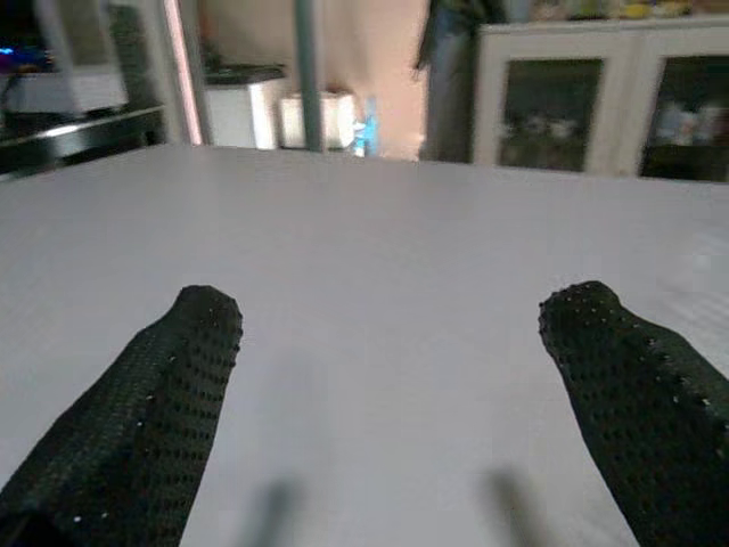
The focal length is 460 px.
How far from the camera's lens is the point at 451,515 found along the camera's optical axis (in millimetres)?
156

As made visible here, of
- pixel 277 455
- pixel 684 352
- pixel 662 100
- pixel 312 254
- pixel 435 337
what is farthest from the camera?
pixel 662 100

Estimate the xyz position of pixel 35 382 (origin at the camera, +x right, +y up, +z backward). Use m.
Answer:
(-0.159, -0.055, -0.223)

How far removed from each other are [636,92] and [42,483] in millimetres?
1222

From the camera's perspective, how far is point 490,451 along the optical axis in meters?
0.179

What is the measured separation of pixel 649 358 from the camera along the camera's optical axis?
72 mm

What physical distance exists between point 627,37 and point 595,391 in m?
1.138

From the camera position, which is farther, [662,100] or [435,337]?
[662,100]

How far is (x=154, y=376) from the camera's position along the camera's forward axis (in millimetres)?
68

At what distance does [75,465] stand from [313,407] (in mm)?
152

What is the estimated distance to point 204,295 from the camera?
0.091m

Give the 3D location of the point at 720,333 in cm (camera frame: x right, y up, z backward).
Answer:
(18.4, -3.4, -23.7)

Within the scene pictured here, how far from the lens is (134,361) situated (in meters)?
0.071

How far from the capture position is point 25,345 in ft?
0.823

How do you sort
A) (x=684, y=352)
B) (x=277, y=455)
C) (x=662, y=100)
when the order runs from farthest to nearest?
(x=662, y=100)
(x=277, y=455)
(x=684, y=352)

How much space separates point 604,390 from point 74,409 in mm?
85

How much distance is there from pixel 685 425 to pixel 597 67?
3.785 ft

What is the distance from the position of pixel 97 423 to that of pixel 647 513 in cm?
8.2

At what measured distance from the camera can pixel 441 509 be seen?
15.8 centimetres

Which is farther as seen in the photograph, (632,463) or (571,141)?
(571,141)

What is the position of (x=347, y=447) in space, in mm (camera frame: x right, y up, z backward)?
(-6, -71, -183)

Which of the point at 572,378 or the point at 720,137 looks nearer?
the point at 572,378

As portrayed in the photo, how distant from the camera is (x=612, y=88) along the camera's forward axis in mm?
1021
